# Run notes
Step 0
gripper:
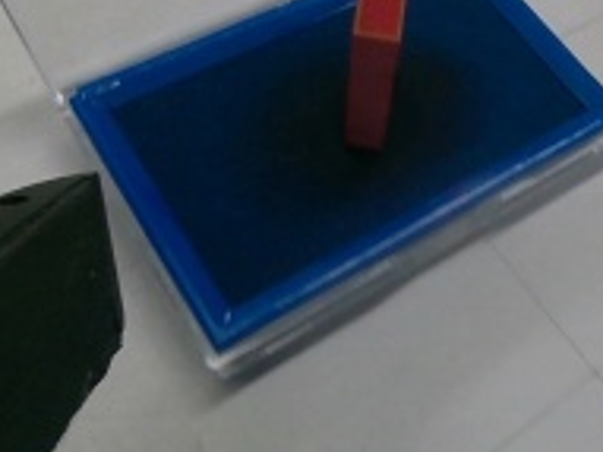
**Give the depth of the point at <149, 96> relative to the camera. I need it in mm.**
~194 mm.

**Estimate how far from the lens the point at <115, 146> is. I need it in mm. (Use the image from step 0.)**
~186 mm.

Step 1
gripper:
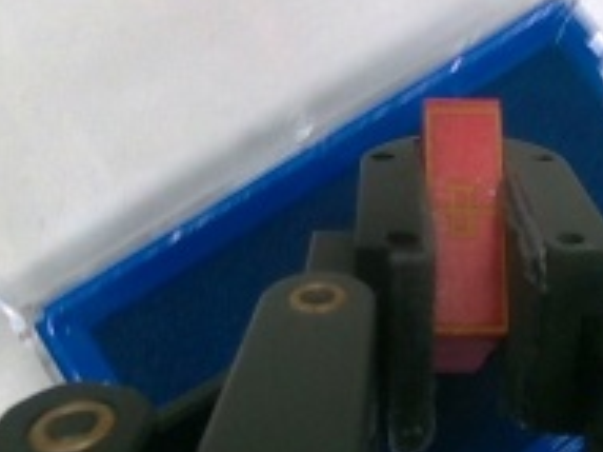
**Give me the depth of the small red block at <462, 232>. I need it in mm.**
~101 mm.

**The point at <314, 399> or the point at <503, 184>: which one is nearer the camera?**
The point at <314, 399>.

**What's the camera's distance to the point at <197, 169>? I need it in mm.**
~164 mm.

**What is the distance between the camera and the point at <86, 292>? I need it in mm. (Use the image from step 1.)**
~138 mm.

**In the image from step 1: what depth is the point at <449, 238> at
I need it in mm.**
~101 mm.

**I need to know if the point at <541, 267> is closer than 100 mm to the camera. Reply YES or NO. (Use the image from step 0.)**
NO.

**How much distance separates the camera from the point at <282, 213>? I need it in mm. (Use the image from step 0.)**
~176 mm.

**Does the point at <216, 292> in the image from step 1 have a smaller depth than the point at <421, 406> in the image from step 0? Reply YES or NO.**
YES.

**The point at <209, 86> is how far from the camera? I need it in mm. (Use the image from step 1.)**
~170 mm.

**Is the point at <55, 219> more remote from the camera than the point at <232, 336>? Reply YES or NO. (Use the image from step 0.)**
NO.

